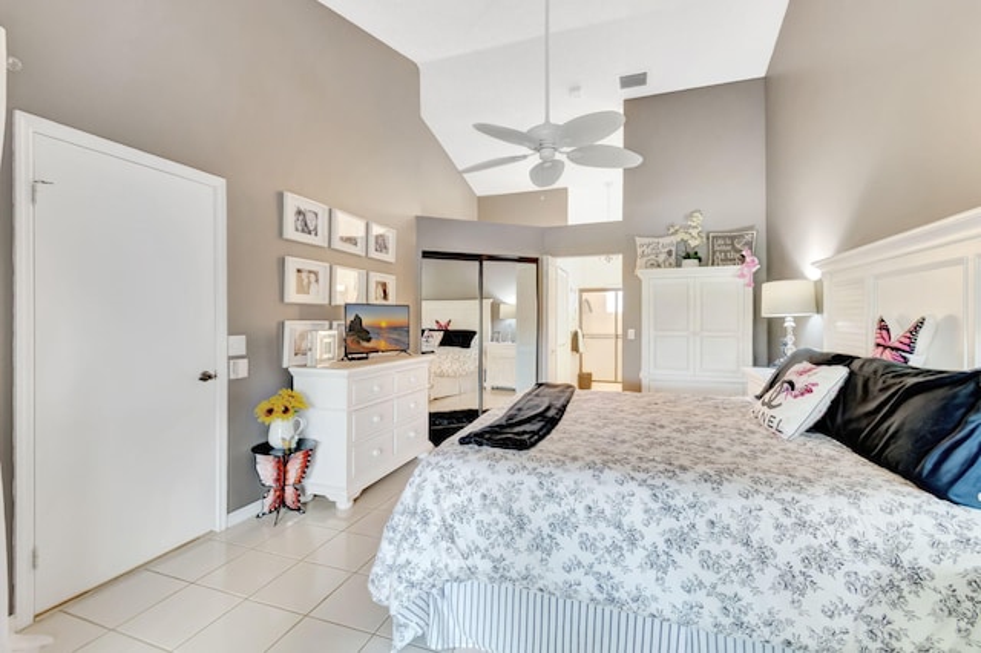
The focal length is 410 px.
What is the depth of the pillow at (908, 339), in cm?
178.8
